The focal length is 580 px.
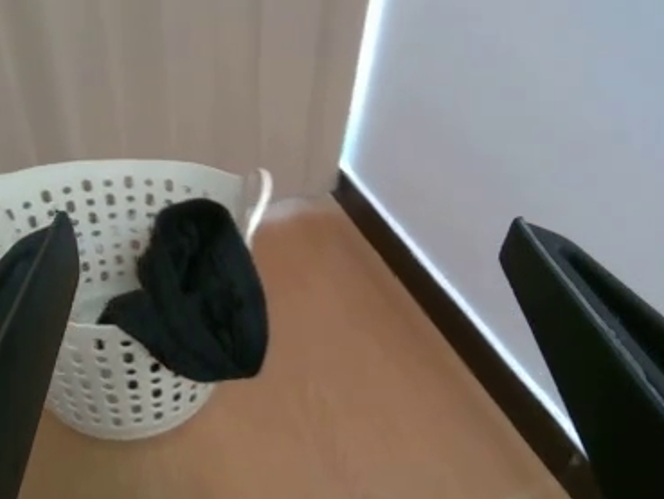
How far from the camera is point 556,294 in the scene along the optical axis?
6.44 inches

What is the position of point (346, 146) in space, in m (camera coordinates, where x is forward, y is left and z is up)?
(1.410, -0.030, 0.243)

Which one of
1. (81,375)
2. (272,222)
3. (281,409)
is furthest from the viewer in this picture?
(272,222)

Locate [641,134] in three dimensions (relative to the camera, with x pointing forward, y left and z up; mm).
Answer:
(759, -371, 139)

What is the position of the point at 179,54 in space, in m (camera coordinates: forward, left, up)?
(1.077, 0.290, 0.368)

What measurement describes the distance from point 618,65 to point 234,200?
1.805 feet

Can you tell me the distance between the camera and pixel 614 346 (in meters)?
0.138

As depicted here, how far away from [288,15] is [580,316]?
3.597 feet

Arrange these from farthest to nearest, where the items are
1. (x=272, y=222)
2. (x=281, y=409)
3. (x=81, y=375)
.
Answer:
(x=272, y=222), (x=281, y=409), (x=81, y=375)

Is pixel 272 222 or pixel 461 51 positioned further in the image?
pixel 272 222

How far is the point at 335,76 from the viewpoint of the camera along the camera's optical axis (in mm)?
1270

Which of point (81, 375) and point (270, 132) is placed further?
point (270, 132)

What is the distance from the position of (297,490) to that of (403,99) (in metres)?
0.757

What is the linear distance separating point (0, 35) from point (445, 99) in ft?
2.549

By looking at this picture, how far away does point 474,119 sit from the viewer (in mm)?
1018

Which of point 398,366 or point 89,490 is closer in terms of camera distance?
point 89,490

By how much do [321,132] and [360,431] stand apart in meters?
0.684

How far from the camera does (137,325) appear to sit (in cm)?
66.1

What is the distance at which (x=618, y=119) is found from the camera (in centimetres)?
78.4

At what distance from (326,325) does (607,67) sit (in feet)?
2.127

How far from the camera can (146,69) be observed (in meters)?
1.064

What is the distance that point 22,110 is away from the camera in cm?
101.0

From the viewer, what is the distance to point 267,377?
1.046m
